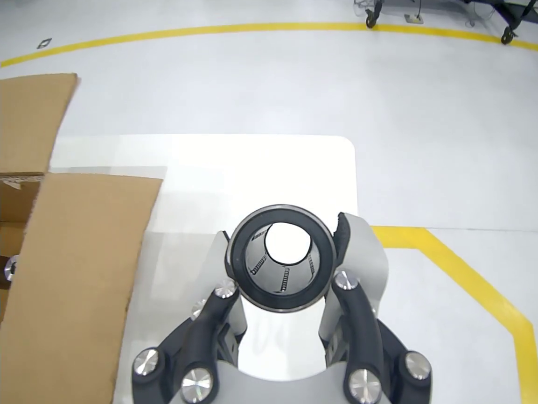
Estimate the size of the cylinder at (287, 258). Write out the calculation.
Physical size: about 4.7 cm
Edge pixels: (226, 258), (335, 258)
Size in the image = 335 - 226 = 109 px
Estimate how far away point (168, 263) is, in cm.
34.0
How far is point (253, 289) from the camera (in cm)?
10.0
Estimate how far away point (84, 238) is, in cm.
18.2
